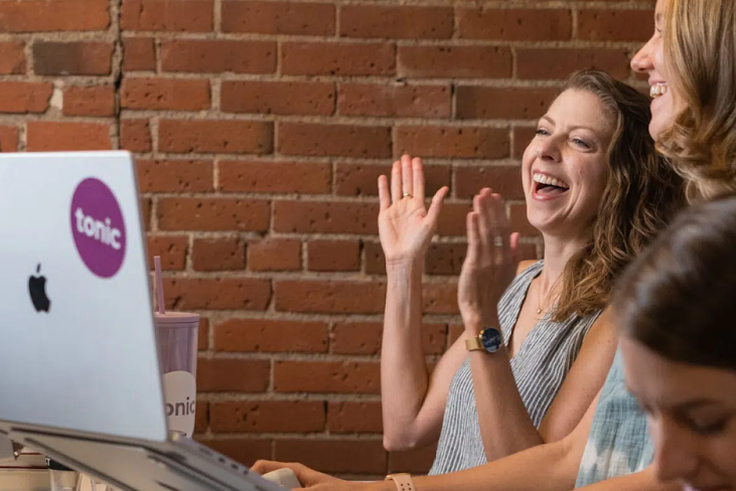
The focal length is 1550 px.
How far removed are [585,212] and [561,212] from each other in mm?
35

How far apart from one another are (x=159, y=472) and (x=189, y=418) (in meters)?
0.65

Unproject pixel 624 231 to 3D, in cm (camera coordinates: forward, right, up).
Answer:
(226, 37, 2)

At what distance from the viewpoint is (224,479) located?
1.38 m

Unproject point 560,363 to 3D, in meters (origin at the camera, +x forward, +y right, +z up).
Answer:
(2.20, 0.27, -0.17)

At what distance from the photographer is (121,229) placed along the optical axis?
134cm

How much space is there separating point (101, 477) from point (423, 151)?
4.96ft

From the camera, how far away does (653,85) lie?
1955mm

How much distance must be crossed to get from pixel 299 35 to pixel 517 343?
92 centimetres

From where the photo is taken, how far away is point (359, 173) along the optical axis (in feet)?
9.88

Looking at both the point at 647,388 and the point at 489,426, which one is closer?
the point at 647,388

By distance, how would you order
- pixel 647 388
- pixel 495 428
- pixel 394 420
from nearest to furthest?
pixel 647 388, pixel 495 428, pixel 394 420

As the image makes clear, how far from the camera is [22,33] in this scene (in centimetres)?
297

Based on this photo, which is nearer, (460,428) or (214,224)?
(460,428)

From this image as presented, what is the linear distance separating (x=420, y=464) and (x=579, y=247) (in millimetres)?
876

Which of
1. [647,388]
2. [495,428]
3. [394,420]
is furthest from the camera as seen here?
[394,420]

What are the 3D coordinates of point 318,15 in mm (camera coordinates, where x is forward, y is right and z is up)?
(3001, -96, 443)

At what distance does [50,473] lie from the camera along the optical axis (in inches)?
80.9

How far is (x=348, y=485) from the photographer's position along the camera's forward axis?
6.16 feet

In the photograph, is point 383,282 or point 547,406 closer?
point 547,406

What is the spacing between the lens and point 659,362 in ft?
3.77

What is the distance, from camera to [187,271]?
300 cm

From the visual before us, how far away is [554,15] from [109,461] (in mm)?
1764
